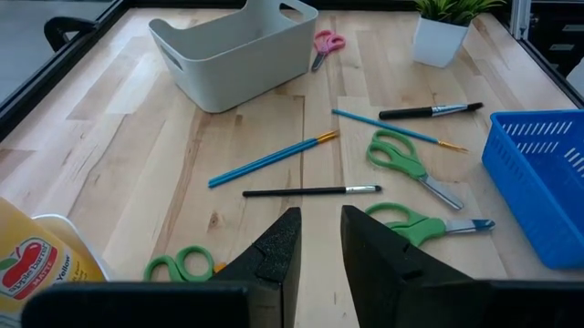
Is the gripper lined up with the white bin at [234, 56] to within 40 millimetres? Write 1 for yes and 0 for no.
0

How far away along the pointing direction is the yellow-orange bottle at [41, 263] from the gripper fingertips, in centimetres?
3.2 centimetres

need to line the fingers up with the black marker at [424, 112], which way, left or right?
Right

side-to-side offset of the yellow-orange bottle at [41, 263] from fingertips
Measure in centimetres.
Left 14.5 centimetres

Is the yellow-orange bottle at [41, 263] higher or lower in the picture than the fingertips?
Lower

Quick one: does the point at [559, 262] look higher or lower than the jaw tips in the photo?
Lower

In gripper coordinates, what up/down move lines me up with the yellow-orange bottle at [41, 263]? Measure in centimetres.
Down 4.6 centimetres

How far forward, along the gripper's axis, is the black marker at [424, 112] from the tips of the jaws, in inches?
11.0 inches

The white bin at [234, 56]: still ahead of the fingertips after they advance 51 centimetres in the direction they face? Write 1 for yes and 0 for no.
0

